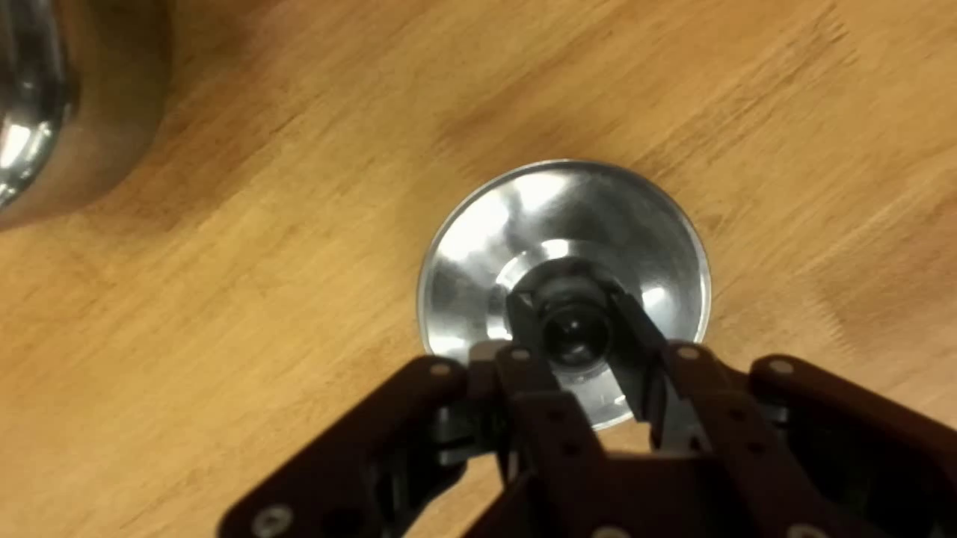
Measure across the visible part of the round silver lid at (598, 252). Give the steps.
Actual span ≈ 8.9 cm
Opposite edges: (423, 268), (700, 244)
Apparent span = √((700 - 423)² + (268 - 244)²) = 278 px
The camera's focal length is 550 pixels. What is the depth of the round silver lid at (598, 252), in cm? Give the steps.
Depth = focal length × actual span / apparent span = 550 × 8.9 / 278 = 17.6 cm
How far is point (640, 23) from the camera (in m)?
0.184
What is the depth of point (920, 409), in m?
0.230
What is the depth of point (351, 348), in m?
0.220
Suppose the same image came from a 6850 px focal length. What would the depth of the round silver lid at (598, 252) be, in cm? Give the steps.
Depth = focal length × actual span / apparent span = 6850 × 8.9 / 278 = 219.3 cm
